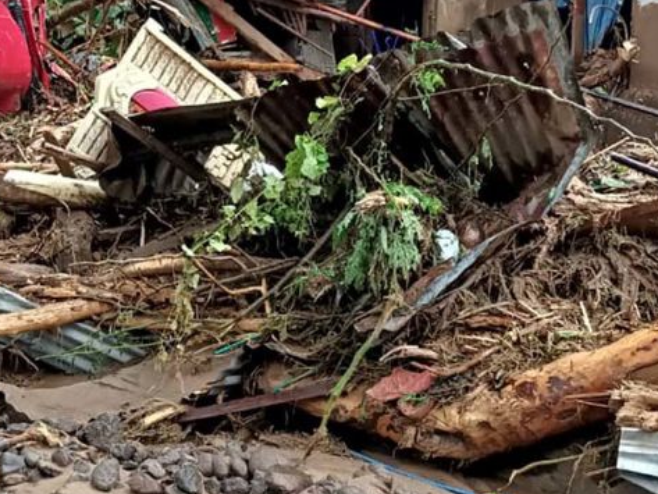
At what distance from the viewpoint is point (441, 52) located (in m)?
5.14

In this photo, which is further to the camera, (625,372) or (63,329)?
(63,329)

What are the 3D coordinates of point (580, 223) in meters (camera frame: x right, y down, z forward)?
(1.17, -0.11, 5.57)

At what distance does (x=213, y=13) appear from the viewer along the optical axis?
10769 millimetres

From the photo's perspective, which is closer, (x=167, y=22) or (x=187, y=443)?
(x=187, y=443)

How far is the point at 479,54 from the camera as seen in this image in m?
5.13

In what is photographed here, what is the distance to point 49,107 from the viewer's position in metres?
9.40

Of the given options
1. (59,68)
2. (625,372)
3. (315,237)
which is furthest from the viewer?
(59,68)

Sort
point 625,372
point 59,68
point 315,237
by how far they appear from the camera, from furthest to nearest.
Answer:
point 59,68 → point 315,237 → point 625,372

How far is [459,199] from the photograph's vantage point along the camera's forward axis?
551cm

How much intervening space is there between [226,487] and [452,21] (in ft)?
26.9

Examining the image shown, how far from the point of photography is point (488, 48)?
5.11 meters

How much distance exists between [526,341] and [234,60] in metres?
5.37

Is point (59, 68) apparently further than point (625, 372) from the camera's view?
Yes

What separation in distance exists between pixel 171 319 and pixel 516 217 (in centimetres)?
167

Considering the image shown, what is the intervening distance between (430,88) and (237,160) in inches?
58.5

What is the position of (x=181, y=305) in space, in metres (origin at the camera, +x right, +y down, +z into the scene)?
(-0.69, 0.27, 5.48)

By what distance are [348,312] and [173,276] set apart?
113 centimetres

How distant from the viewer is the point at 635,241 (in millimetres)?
5691

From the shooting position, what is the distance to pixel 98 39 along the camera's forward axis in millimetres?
10506

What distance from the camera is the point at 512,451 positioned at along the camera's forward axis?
4.98m

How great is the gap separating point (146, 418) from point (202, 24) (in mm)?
6400

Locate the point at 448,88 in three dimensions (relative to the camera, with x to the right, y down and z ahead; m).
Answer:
(0.52, -0.70, 5.21)
